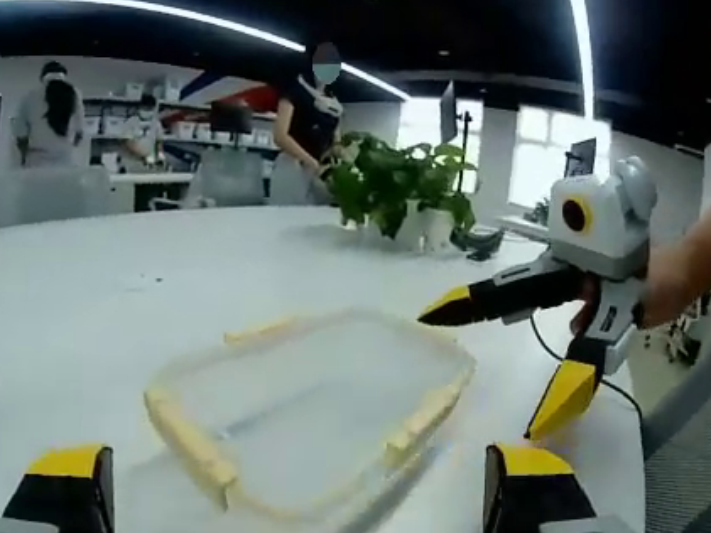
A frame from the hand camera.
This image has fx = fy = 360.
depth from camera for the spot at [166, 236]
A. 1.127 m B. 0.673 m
B. 0.673 m

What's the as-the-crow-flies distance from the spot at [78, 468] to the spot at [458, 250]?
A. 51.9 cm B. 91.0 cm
B. 91.0 cm

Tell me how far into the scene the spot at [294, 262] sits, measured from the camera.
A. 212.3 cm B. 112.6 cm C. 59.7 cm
C. 59.7 cm

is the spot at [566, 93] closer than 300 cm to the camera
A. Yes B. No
B. No

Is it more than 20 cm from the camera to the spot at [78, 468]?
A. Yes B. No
B. No

